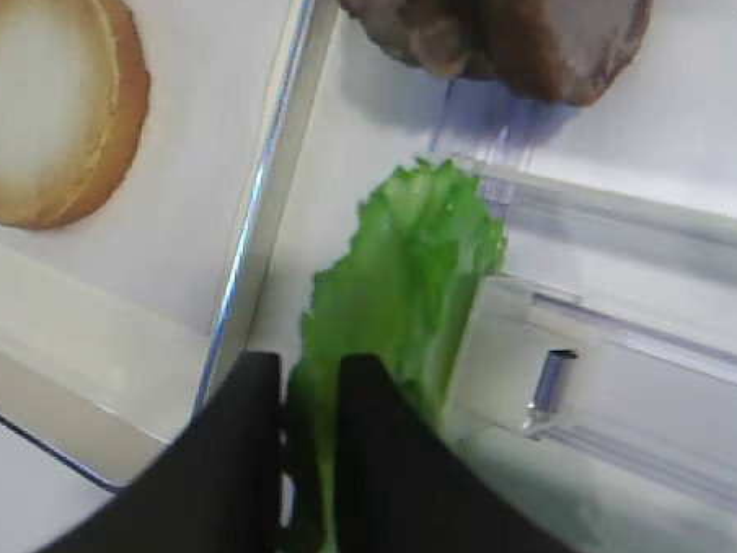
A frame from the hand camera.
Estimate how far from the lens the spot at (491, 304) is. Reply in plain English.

173 millimetres.

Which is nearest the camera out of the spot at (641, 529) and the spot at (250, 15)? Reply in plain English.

I'd say the spot at (641, 529).

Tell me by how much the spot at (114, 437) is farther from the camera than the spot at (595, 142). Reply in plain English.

Something like 61 millimetres.

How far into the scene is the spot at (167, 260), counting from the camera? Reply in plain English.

Maybe 265 millimetres.

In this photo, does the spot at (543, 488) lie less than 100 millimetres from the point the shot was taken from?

Nope.

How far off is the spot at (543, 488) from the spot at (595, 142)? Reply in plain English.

It's about 88 millimetres.

